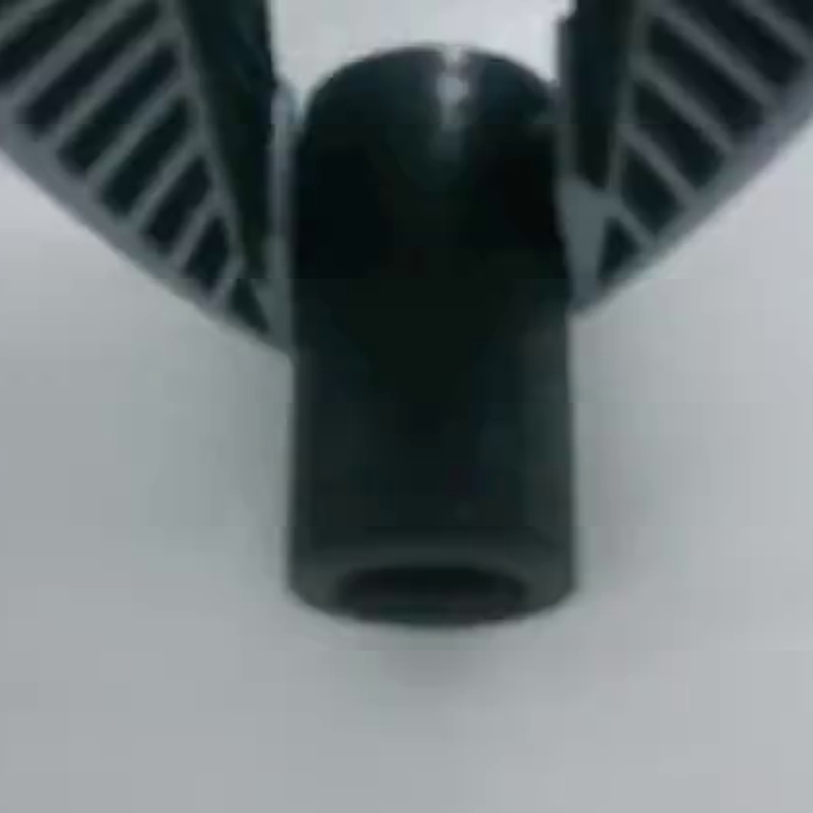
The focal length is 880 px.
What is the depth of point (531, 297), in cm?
8.5
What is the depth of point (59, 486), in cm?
13.8
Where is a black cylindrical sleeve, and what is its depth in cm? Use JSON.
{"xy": [430, 428], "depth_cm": 8.0}
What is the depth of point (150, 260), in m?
0.079
